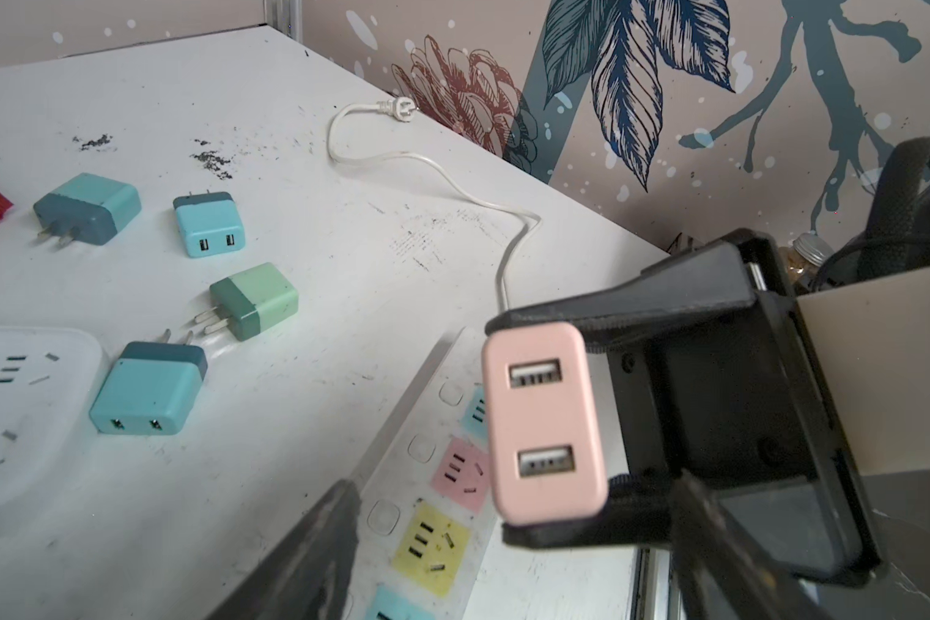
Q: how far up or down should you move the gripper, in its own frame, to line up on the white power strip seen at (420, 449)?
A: Move the gripper 13.0 cm down.
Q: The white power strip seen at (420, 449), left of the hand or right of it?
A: Left, that's it.
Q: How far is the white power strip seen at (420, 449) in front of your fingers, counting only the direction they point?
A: 12.4 cm.
